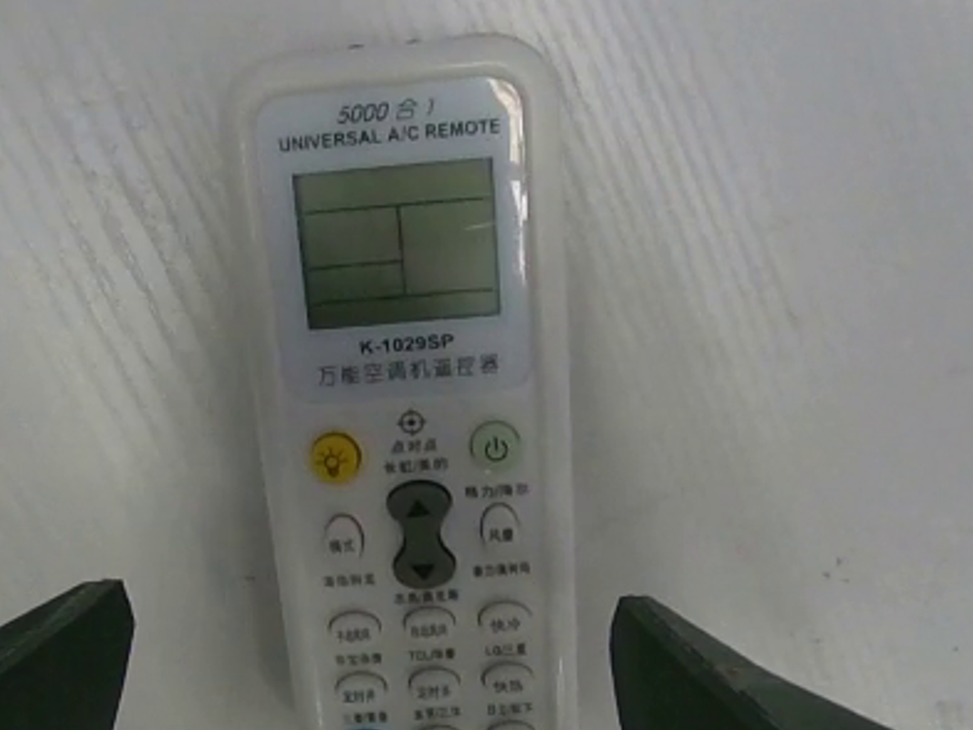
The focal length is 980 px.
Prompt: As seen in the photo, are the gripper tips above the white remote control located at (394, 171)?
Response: No.

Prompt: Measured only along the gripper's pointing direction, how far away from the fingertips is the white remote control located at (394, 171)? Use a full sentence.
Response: The approach-axis offset between the TCP and the white remote control located at (394, 171) is 44 millimeters.

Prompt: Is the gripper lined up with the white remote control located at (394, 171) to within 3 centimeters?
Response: no

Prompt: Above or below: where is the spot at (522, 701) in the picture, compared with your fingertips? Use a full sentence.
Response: In the picture, the spot at (522, 701) is below the fingertips.

